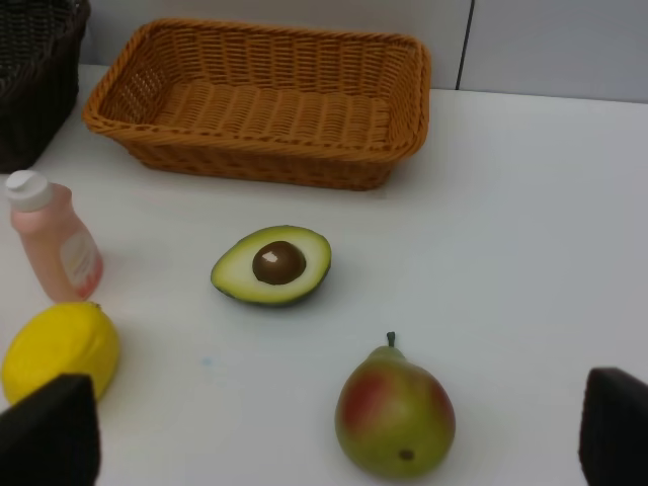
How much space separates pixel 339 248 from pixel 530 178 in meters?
0.200

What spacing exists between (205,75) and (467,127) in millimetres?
282

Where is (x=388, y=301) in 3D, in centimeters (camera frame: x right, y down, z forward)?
(5.1, 4.2, 47.7)

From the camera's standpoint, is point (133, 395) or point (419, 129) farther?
point (419, 129)

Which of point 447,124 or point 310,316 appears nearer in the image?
point 310,316

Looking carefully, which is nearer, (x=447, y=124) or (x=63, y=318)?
(x=63, y=318)

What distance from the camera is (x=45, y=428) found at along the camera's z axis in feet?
0.321

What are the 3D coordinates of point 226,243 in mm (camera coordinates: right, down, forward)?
(-83, -3, 521)

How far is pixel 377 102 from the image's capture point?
0.638m

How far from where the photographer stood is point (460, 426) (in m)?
0.405

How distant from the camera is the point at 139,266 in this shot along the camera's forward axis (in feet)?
1.654

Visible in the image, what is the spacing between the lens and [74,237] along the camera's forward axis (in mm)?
450

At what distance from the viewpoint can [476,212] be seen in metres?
0.544

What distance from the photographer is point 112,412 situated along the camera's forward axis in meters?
0.415

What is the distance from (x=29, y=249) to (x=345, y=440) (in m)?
0.257

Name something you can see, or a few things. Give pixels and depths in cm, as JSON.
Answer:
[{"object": "halved avocado", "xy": [271, 265], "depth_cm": 44.9}, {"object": "pear", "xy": [394, 415], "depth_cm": 34.7}]

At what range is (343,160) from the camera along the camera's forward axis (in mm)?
497

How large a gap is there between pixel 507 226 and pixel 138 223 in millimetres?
323
